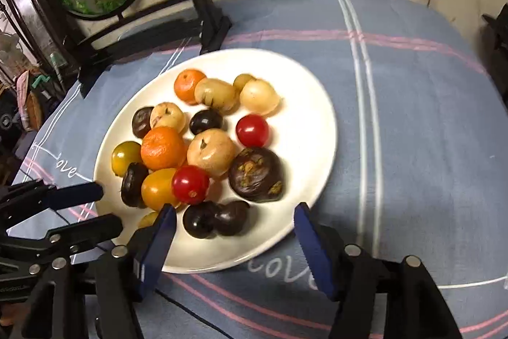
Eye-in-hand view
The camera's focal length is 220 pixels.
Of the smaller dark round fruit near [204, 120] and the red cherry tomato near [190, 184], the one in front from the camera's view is the red cherry tomato.
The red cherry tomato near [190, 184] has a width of 3 cm.
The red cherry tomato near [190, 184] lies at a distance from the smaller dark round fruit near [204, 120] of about 8 cm.
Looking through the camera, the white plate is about 20 cm away.
